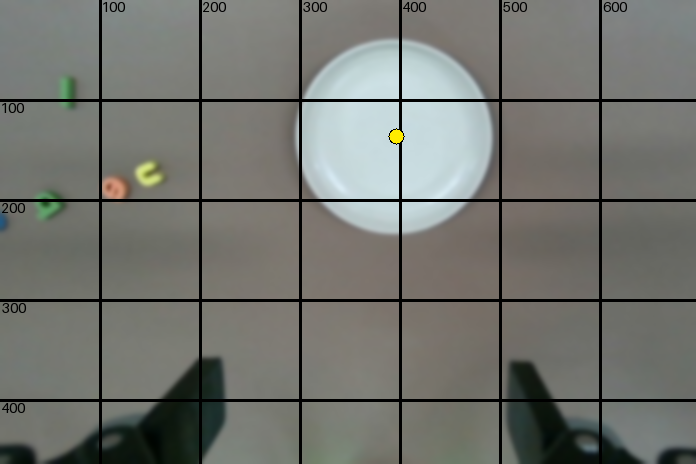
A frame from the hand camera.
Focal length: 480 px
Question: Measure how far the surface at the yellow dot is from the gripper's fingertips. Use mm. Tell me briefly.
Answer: Looks like 365 mm.

